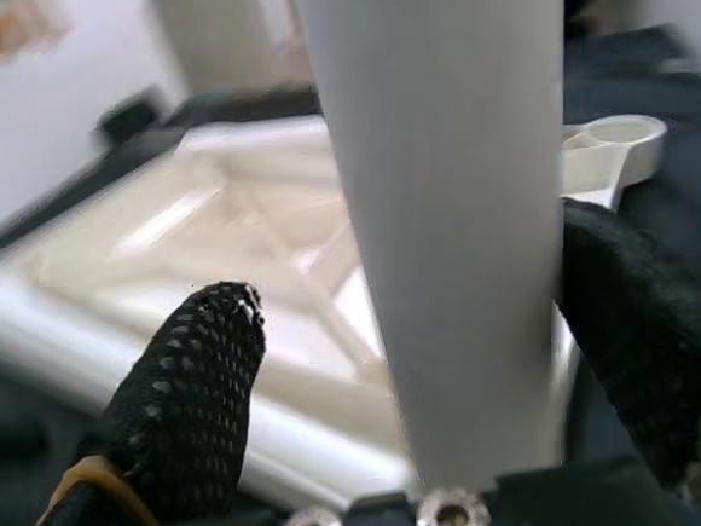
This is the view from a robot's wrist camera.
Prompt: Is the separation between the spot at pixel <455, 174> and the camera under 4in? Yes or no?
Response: yes

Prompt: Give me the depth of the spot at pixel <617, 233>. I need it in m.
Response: It's 0.079m away.

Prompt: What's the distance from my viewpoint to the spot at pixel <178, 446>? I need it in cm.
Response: 6.5cm or so.

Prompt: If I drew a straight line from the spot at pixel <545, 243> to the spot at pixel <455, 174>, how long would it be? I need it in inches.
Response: Roughly 0.9in in a straight line.

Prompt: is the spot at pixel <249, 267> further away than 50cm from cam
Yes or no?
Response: no

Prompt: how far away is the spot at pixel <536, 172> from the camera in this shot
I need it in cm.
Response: 7.2cm from the camera.

